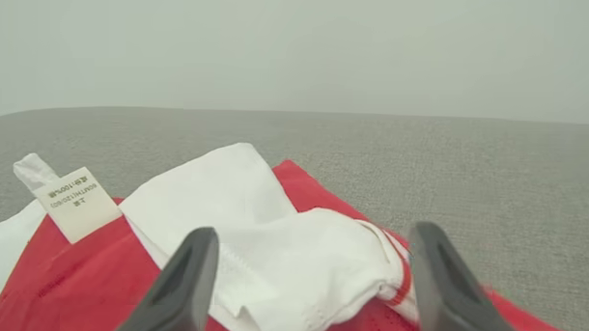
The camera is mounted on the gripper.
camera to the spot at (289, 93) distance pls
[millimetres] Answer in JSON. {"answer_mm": 698}
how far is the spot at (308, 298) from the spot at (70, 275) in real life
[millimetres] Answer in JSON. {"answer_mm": 115}
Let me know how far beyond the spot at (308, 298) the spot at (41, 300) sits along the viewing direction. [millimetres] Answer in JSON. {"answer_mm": 44}
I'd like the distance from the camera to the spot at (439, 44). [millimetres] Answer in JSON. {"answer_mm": 588}
